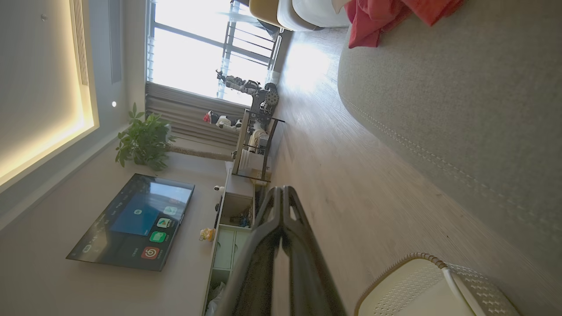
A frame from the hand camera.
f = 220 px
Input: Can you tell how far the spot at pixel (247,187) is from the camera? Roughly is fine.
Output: 244 centimetres
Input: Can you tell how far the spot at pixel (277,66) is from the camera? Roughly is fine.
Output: 338 centimetres
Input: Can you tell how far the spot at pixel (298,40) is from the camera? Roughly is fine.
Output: 253 centimetres
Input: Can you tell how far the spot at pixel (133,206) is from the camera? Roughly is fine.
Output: 220 centimetres
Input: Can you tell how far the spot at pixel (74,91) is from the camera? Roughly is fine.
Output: 276 centimetres
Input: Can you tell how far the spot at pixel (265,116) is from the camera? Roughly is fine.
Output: 331 centimetres
